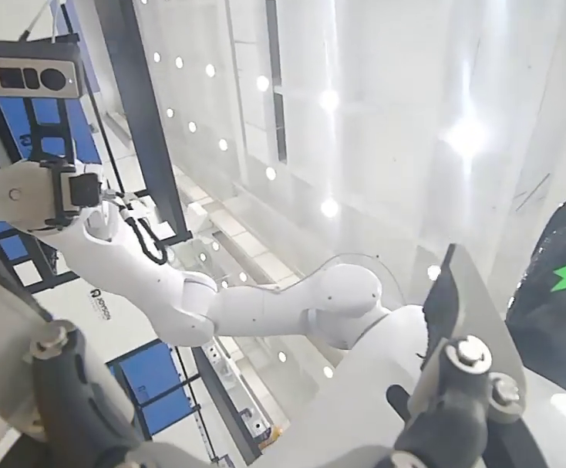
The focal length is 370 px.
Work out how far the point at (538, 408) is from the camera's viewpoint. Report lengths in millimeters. 393 millimeters
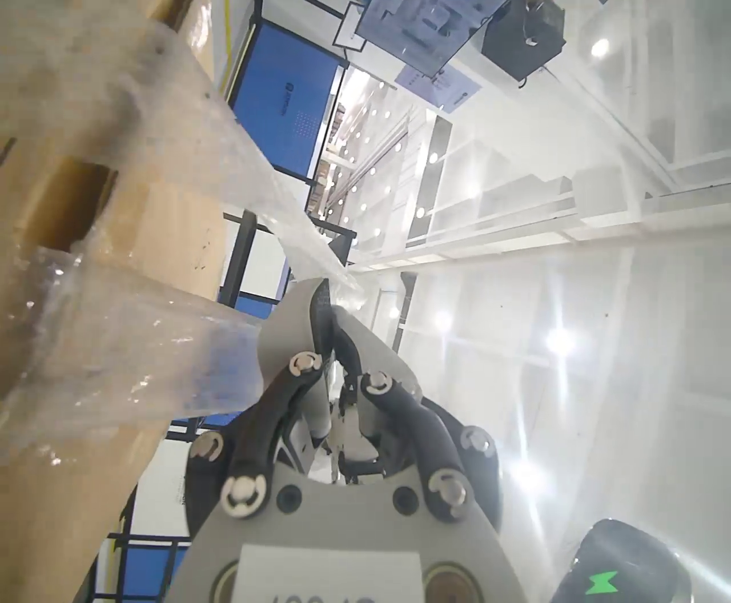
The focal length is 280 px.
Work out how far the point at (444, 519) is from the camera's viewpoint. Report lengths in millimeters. 58 millimeters
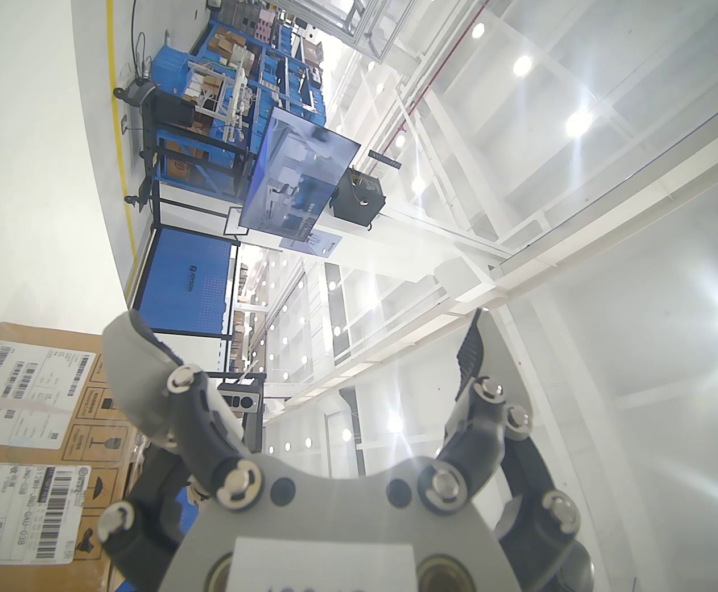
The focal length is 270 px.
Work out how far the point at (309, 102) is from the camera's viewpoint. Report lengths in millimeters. 4578 millimeters
